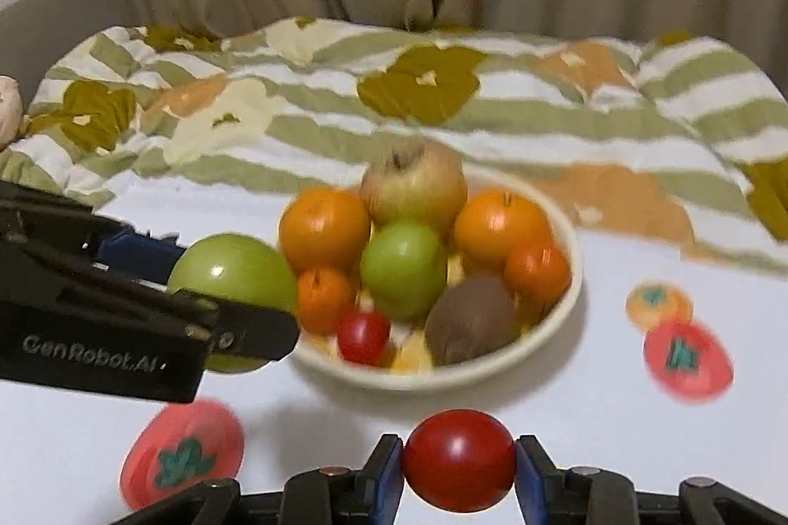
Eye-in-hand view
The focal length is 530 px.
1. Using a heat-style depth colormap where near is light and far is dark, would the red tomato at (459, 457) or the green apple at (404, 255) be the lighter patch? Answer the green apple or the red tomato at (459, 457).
the red tomato
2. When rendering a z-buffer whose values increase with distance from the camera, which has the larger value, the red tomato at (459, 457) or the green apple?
the green apple
